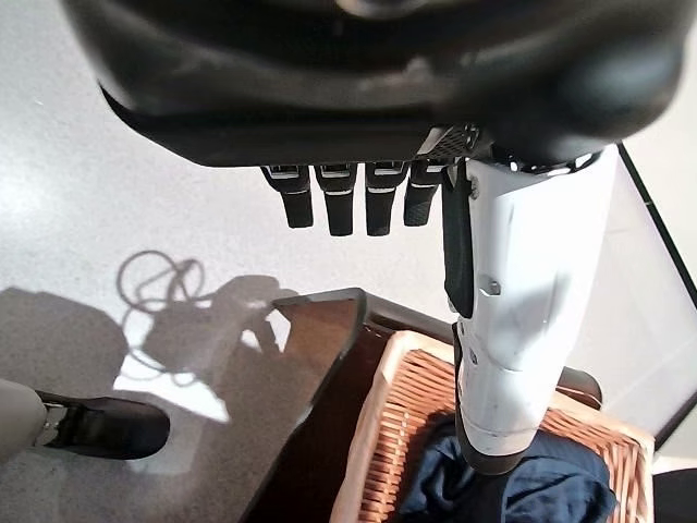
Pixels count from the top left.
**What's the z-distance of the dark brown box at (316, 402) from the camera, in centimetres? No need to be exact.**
24 centimetres.

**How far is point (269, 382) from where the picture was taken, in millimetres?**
Roughly 489 millimetres from the viewpoint.

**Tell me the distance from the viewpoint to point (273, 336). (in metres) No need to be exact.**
About 0.51 metres.

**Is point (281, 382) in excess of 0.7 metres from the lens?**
No

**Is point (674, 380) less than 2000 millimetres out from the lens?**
Yes

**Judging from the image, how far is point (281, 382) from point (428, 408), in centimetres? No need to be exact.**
About 34 centimetres.

